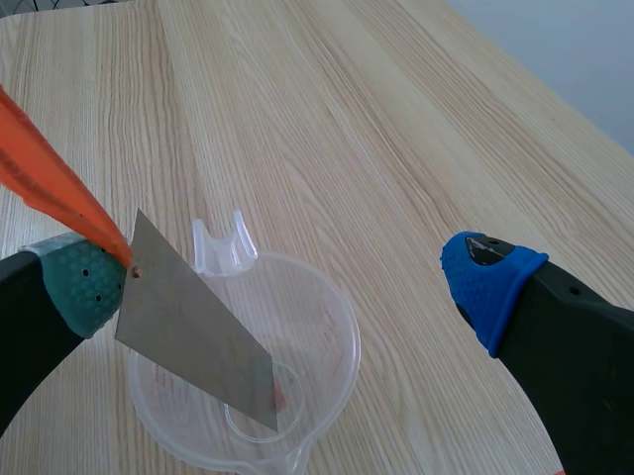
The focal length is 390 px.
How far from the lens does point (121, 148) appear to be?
1.176ft

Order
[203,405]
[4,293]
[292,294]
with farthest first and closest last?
[292,294] > [203,405] > [4,293]

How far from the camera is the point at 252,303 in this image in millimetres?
274

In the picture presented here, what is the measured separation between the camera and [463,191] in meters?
0.35

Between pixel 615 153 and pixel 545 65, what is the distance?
0.765 feet

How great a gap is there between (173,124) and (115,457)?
11.44 inches

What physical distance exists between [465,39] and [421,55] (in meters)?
0.08

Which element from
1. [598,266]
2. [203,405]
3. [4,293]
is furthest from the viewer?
[598,266]

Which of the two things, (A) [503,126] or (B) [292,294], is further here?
(A) [503,126]

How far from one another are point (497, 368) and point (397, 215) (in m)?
0.14

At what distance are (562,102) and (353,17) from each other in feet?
0.95

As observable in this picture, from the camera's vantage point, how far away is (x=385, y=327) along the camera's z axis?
0.27 m

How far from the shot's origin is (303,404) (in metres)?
0.23

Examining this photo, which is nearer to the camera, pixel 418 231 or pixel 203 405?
pixel 203 405

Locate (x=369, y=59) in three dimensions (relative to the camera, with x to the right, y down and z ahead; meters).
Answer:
(0.055, -0.213, 0.468)

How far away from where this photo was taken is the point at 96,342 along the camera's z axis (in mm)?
253

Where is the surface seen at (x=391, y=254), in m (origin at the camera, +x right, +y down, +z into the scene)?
(0.053, 0.015, 0.303)

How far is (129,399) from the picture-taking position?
0.23m

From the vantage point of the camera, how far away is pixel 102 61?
0.44 meters

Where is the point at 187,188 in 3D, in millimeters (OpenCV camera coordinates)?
(-117, -41, 334)

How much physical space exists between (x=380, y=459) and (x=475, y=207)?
8.51 inches

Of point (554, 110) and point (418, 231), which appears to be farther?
point (554, 110)

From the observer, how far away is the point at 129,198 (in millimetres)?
324
